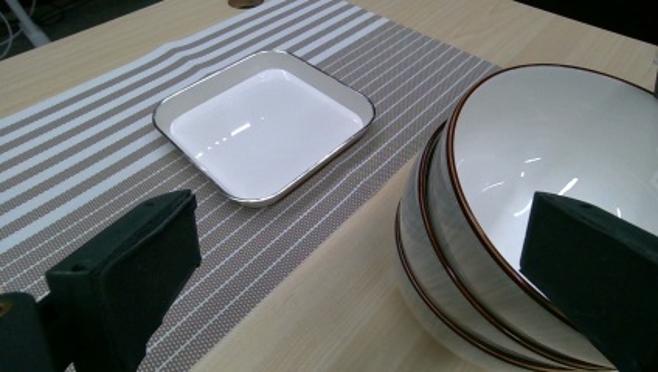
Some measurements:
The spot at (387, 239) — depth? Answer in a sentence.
The spot at (387, 239) is at a depth of 9.3in.
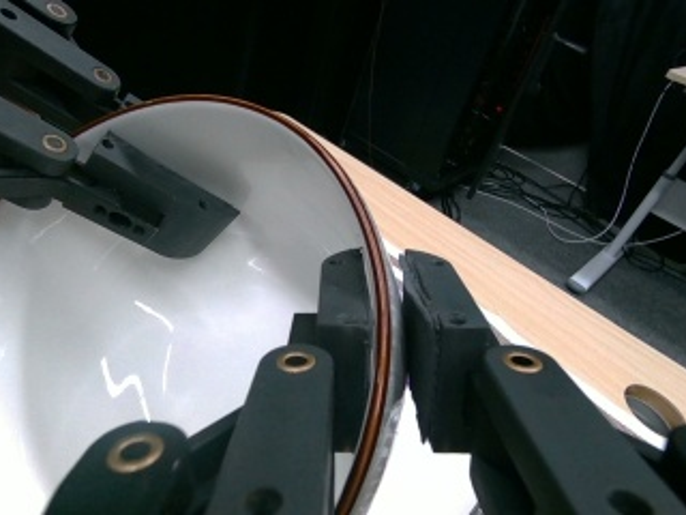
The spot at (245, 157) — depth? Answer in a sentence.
The spot at (245, 157) is at a depth of 4.1in.
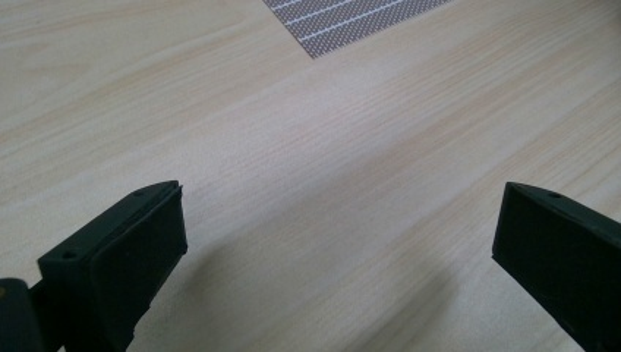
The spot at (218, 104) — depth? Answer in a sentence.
The spot at (218, 104) is at a depth of 5.3in.
